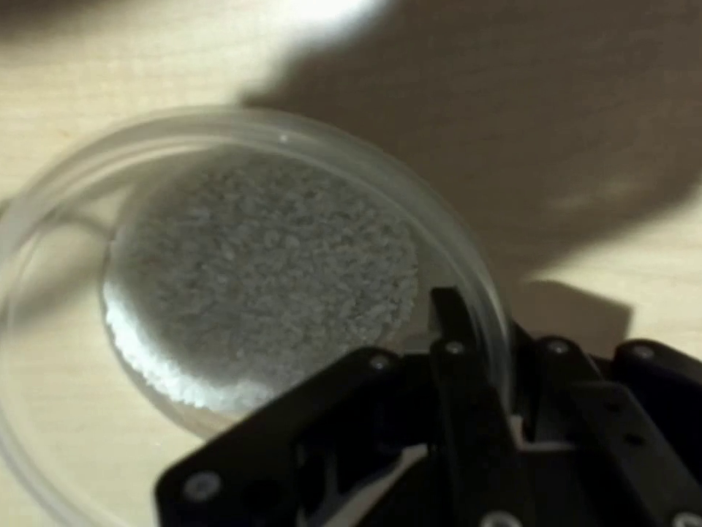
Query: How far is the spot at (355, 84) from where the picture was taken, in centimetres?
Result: 18.7cm
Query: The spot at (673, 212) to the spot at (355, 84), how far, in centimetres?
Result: 12.9cm
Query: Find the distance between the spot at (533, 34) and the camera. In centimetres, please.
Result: 18.0cm
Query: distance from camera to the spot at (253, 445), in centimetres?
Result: 10.0cm
